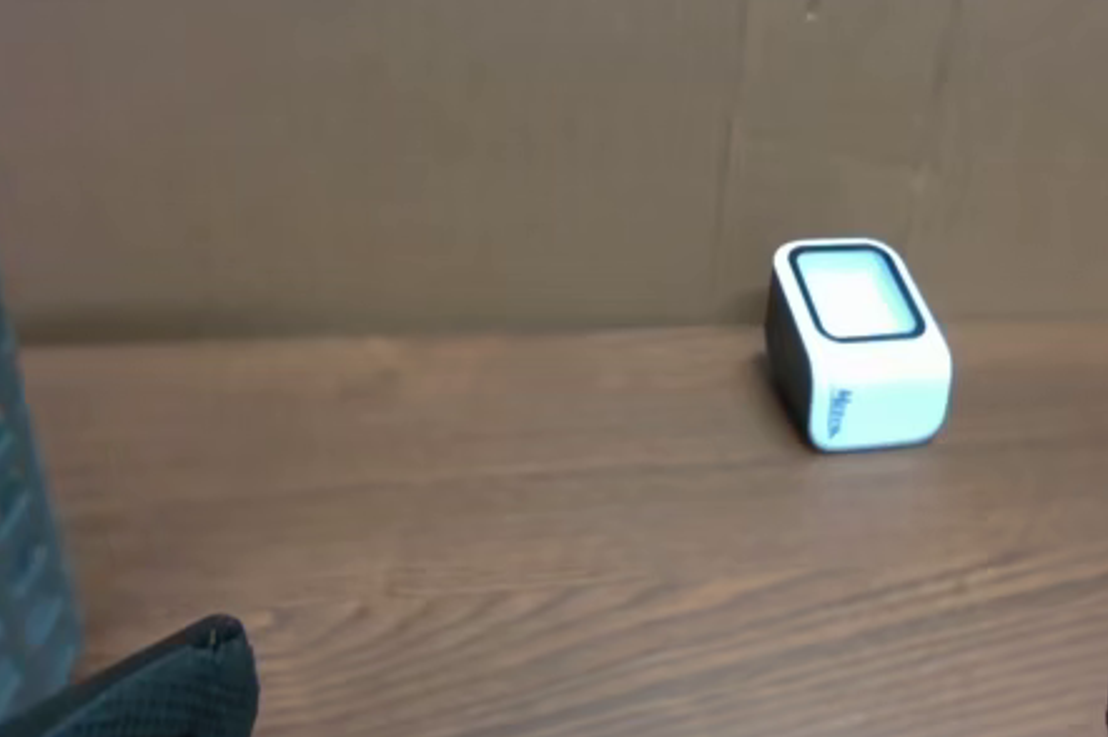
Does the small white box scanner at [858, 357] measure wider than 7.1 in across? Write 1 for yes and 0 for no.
0

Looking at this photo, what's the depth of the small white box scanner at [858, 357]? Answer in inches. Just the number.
18.7

